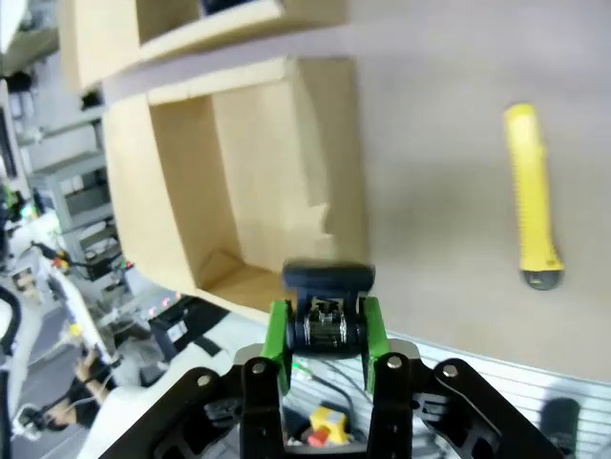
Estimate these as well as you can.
closer to camera: the spot at pixel <352, 23> or the spot at pixel <87, 364>?
I'd say the spot at pixel <352, 23>.
Estimate the camera's range to the spot at pixel <61, 383>.
It's 326.3 centimetres away.
Compute the depth of the spot at pixel <178, 329> in camera coordinates.
188.1 centimetres.
Work out how far the spot at pixel <125, 93> is from the camera's viewpoint.
I'd say 47.4 centimetres.
Depth reading at the spot at pixel <305, 429>?
Close to 75.3 centimetres.
How far away from the viewer does the spot at pixel <353, 394> sit?
That's 66.6 centimetres.
